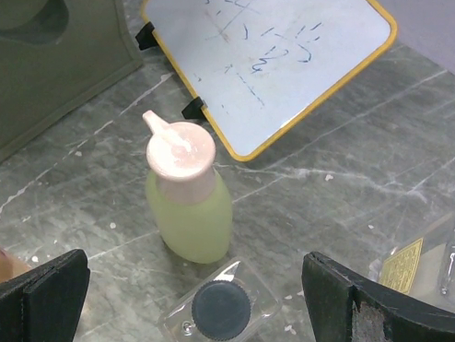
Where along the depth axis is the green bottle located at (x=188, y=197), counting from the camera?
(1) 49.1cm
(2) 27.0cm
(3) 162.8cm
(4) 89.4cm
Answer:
2
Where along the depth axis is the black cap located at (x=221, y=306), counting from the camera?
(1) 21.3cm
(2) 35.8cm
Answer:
1
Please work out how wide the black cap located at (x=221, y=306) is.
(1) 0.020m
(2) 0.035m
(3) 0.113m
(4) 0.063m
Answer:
2
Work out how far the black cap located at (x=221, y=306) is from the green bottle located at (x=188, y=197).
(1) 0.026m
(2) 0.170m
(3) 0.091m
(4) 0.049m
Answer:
3
